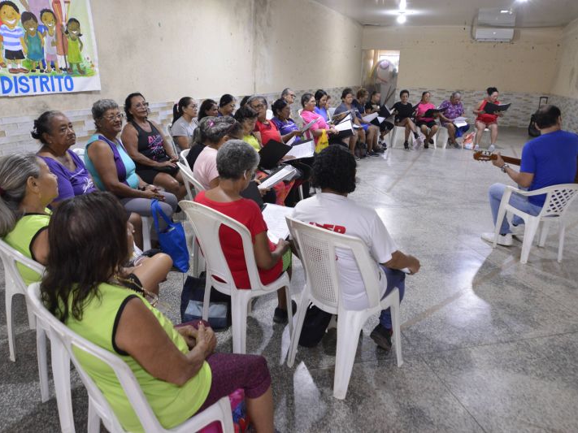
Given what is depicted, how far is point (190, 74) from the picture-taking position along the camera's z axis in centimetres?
482

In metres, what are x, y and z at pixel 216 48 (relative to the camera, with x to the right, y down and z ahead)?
(-0.95, -2.21, 5.24)

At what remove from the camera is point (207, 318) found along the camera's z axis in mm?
2119

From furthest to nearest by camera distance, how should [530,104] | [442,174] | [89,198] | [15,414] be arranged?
1. [530,104]
2. [442,174]
3. [15,414]
4. [89,198]

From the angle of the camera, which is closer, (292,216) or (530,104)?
(292,216)

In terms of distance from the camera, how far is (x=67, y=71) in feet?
10.8

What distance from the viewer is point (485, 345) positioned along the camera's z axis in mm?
2135

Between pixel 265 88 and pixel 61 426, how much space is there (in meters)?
6.02

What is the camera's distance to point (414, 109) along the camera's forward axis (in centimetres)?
822

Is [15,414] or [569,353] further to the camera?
[569,353]

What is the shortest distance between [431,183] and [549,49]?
358 inches

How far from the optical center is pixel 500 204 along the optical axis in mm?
3336

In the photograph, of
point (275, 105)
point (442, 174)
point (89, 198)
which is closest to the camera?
point (89, 198)

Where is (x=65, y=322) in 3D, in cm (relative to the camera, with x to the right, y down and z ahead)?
(-56, 27, 100)

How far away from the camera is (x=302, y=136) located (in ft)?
17.3

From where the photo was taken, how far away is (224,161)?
179 centimetres

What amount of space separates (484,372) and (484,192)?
3672 mm

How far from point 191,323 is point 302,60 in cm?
733

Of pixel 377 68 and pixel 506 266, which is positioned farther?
pixel 377 68

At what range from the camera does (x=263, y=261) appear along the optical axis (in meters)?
1.78

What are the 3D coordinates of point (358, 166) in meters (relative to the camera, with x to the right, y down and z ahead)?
(1.10, -0.78, 6.32)

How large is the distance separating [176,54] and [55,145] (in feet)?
8.46

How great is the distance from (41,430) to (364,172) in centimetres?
512
